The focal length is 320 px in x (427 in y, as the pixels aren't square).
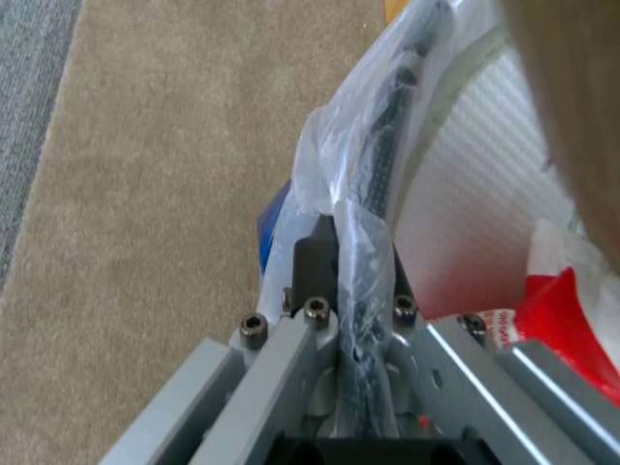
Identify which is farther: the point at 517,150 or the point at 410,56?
the point at 517,150

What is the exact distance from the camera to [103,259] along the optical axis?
437mm

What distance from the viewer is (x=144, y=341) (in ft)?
1.380

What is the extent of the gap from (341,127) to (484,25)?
6.9cm

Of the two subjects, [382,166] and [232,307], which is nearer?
[382,166]

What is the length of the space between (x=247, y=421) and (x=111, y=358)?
1.420 ft

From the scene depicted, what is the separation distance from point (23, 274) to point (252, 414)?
0.505 m

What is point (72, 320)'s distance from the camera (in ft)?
1.343

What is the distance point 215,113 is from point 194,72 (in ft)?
0.253

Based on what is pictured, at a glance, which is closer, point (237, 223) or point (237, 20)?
point (237, 223)

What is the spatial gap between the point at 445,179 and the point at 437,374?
0.094 metres

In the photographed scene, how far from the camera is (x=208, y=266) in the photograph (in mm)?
465

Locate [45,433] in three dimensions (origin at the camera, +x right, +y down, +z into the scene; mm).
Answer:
(-315, 180, 373)

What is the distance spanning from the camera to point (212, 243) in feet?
1.559

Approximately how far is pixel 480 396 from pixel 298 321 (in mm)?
47

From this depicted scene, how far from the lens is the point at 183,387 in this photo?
0.072 metres

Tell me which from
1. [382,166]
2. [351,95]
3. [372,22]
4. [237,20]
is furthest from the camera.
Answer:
[372,22]

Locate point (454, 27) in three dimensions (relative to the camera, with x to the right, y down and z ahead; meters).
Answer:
(0.060, -0.064, 0.128)

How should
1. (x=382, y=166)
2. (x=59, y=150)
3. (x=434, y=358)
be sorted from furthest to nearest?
(x=59, y=150) → (x=382, y=166) → (x=434, y=358)

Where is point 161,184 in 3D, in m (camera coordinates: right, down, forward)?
(-0.226, -0.057, 0.484)

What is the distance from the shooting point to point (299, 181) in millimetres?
147

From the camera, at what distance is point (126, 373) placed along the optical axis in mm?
406

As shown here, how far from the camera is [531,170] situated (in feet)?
0.522
